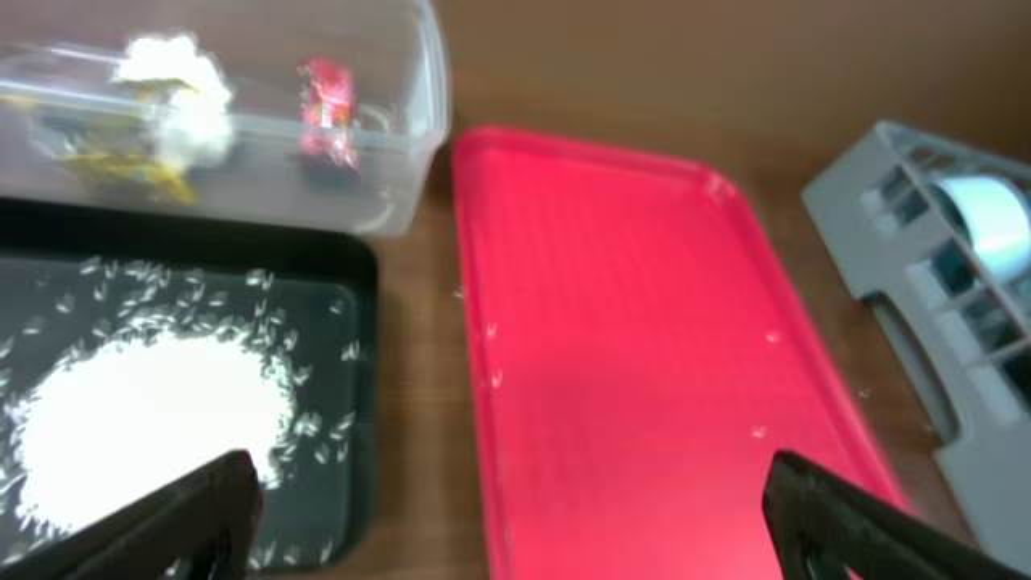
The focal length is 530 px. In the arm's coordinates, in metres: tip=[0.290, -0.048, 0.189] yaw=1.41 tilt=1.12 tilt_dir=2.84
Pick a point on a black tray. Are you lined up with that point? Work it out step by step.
Black tray: at (316, 516)
Going straight down, the gripper lands: below the image
Gap right in the image: about -0.042 m
Gap up in the image: about 0.037 m
Image right, in the arm's axes = (cos(yaw), sin(yaw)) = (cos(1.41), sin(1.41)) = (0.160, 0.987)
Image up, in the arm's axes = (-sin(yaw), cos(yaw)) = (-0.987, 0.160)
Move = gap right * image right + gap up * image up = -0.042 * (0.160, 0.987) + 0.037 * (-0.987, 0.160) = (-0.043, -0.036) m
Target = tip + move = (0.290, -0.048) + (-0.043, -0.036) = (0.247, -0.084) m
Distance to move = sqrt((-0.043)^2 + (-0.036)^2) = 0.056 m
Lined up (within 0.02 m)? 0.056 >= 0.02, so no
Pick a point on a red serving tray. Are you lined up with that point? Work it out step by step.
Red serving tray: at (653, 369)
Going straight down, the gripper lands: below the image
Gap right in the image: about 0.163 m
Gap up in the image: about 0.152 m
Image right, in the arm's axes = (cos(yaw), sin(yaw)) = (cos(1.41), sin(1.41)) = (0.160, 0.987)
Image up, in the arm's axes = (-sin(yaw), cos(yaw)) = (-0.987, 0.160)
Move = gap right * image right + gap up * image up = 0.163 * (0.160, 0.987) + 0.152 * (-0.987, 0.160) = (-0.124, 0.185) m
Target = tip + move = (0.290, -0.048) + (-0.124, 0.185) = (0.166, 0.137) m
Distance to move = sqrt((-0.124)^2 + 0.185^2) = 0.223 m
Lined up (within 0.02 m)? 0.223 >= 0.02, so no
